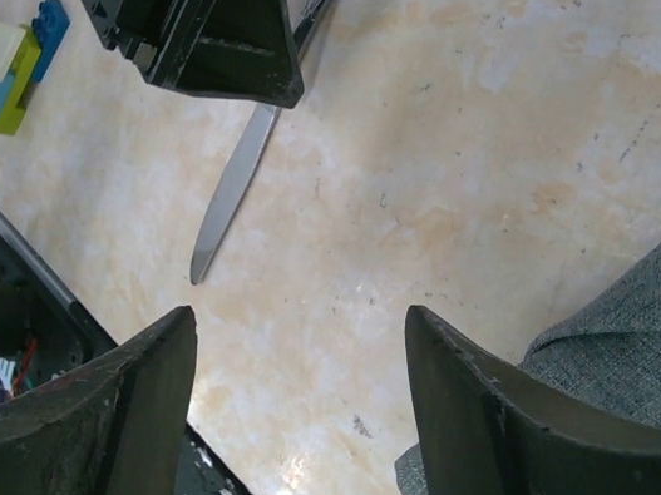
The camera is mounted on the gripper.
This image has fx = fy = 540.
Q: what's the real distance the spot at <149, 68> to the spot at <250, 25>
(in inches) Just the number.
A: 1.8
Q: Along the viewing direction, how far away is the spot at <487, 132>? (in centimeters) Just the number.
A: 22.0
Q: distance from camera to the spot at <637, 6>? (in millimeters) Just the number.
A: 189
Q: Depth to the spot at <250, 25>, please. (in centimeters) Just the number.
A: 21.7
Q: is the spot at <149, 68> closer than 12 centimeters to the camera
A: no
